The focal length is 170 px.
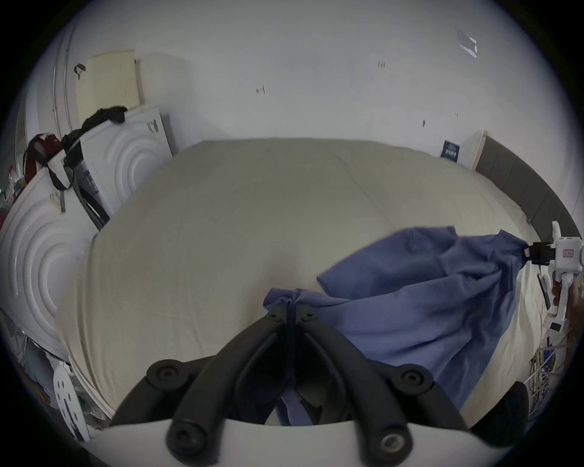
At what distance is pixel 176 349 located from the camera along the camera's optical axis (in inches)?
6.87

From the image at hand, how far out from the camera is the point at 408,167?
0.569 meters

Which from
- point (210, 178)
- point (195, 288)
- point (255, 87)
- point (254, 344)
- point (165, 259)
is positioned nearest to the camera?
point (254, 344)

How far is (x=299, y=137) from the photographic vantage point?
34.88 inches

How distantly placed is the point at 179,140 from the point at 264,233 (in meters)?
1.109

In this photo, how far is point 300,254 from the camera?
289 mm

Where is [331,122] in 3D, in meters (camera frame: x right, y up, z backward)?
(0.217, 0.618, -0.811)

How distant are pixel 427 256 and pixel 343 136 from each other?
0.848 m

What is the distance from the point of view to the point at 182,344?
181 millimetres

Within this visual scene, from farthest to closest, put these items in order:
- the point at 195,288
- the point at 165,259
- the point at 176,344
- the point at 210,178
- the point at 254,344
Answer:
the point at 210,178 → the point at 165,259 → the point at 195,288 → the point at 176,344 → the point at 254,344

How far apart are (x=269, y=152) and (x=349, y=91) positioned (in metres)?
0.590

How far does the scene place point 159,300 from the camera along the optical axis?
224 millimetres

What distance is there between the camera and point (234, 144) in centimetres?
72.5

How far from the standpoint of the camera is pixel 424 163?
63.5cm

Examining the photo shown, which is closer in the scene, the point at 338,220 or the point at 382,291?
the point at 382,291

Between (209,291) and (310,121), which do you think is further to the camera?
(310,121)

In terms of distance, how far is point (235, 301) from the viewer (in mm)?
233

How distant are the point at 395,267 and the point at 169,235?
0.458 metres

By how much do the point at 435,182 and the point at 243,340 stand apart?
2.470ft

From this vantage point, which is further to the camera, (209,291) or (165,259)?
(165,259)

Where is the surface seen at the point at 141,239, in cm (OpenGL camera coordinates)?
(-37.0, -1.3, -31.6)

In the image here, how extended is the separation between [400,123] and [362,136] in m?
0.270

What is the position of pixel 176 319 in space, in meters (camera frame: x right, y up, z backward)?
(-0.179, -0.132, -0.206)
